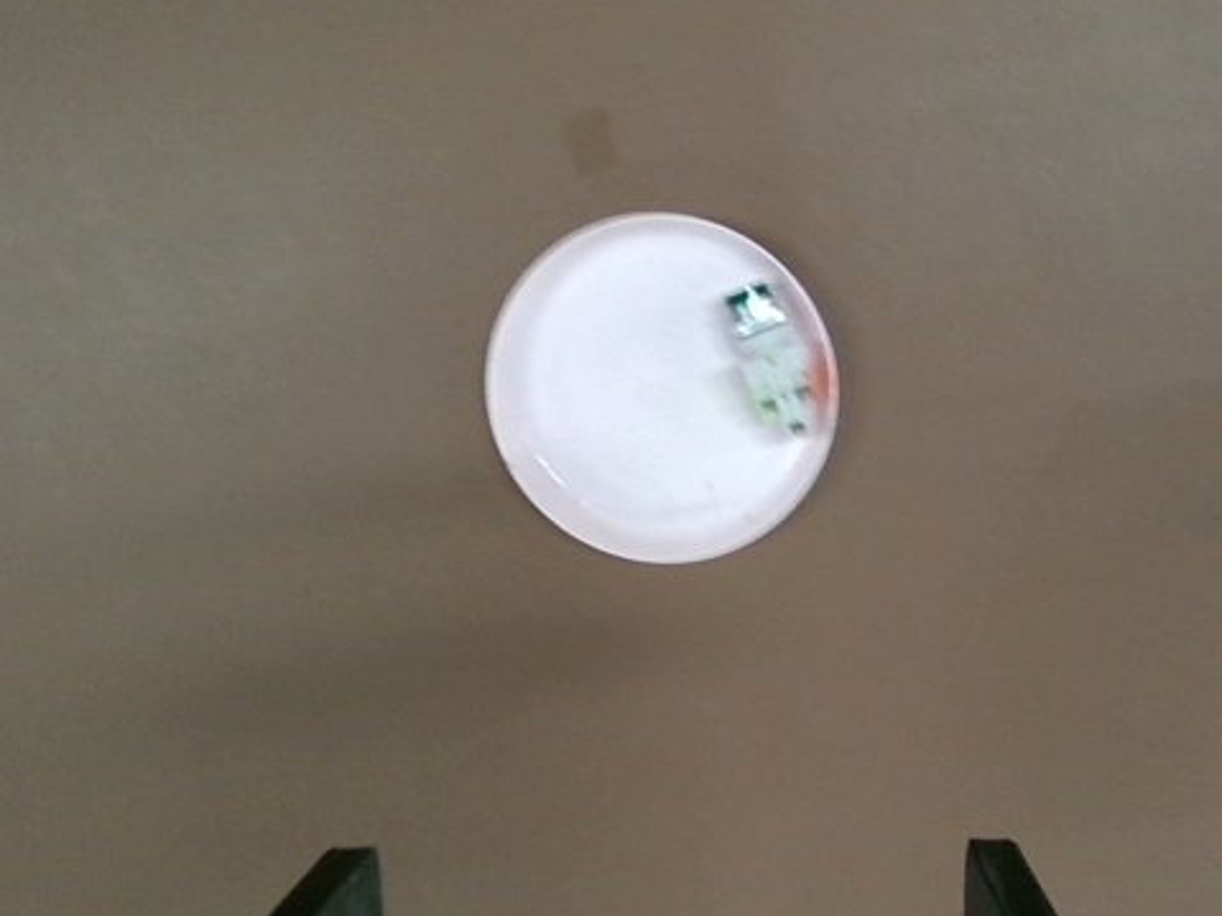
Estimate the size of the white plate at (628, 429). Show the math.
Physical size ≈ 18.6 cm
Opposite edges: (662, 215), (662, 562)
Size in pixels = 562 - 215 = 347 px
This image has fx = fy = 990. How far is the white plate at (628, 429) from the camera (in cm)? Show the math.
Distance from the camera = focal length × physical size / size in pixels = 990 × 18.6 / 347 = 53.1 cm
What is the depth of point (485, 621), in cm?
57.2
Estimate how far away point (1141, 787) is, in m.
0.58
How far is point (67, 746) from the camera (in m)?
0.59
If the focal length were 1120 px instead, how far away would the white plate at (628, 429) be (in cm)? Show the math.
Distance from the camera = focal length × physical size / size in pixels = 1120 × 18.6 / 347 = 60.0 cm
